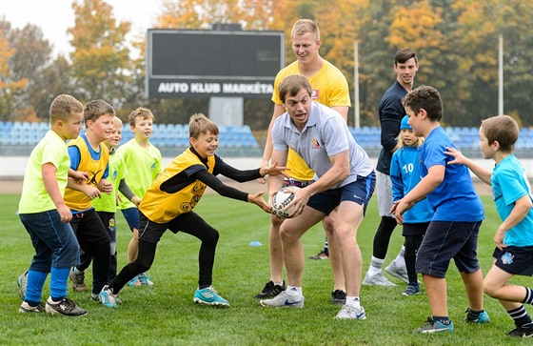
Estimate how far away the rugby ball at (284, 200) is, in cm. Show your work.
Opposite edges: (283, 187), (283, 218)
True size ≈ 24.3 cm
Size in pixels = 218 - 187 = 31 px
Focal length ≈ 740 px
Distance = focal length * true size / size in pixels = 740 * 24.3 / 31 = 580.1 cm
